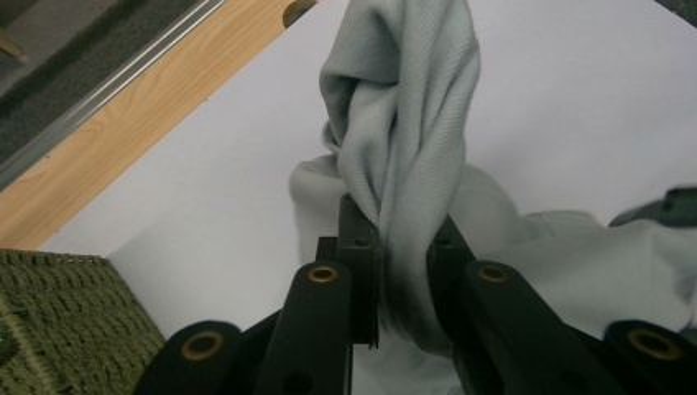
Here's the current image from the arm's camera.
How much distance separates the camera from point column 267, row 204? about 13.5in
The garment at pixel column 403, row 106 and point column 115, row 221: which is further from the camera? point column 115, row 221
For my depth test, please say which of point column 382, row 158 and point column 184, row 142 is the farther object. point column 184, row 142
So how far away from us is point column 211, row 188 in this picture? about 13.8in
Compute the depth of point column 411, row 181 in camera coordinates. about 3.3in
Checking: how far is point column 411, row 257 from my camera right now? about 3.3in
